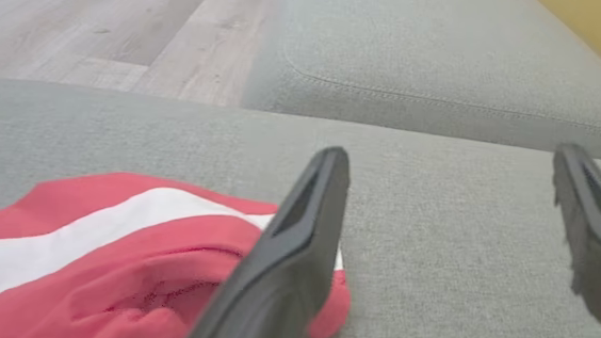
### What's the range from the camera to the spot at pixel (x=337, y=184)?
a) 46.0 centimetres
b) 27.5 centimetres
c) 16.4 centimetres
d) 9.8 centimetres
d

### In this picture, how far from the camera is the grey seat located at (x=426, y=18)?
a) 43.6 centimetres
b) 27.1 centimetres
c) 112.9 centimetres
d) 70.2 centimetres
d

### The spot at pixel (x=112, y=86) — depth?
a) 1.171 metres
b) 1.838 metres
a

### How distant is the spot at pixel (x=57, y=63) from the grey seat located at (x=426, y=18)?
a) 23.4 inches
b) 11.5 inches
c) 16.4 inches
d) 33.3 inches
d

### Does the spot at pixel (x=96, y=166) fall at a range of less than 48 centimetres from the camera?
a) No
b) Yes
b

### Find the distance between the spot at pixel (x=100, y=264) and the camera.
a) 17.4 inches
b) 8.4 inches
b

